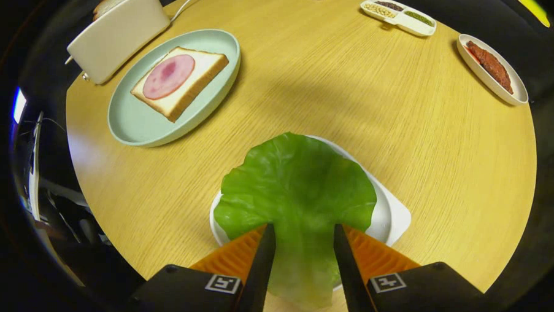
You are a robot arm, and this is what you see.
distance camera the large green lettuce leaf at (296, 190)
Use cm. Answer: From the lens, the large green lettuce leaf at (296, 190) is about 15 cm away.
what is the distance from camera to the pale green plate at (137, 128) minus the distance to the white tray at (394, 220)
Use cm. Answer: The front-to-back separation from the white tray at (394, 220) back to the pale green plate at (137, 128) is 8 cm.
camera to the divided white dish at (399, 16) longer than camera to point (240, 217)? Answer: Yes
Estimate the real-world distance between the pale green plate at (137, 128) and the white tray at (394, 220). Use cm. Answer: The distance of the pale green plate at (137, 128) from the white tray at (394, 220) is about 32 cm.
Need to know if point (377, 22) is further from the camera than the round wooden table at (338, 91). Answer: Yes
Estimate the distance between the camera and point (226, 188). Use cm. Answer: Point (226, 188) sits 16 cm from the camera.
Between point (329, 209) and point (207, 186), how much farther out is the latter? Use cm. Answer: Along the viewing axis, point (207, 186) lies beyond point (329, 209) by 5 cm.
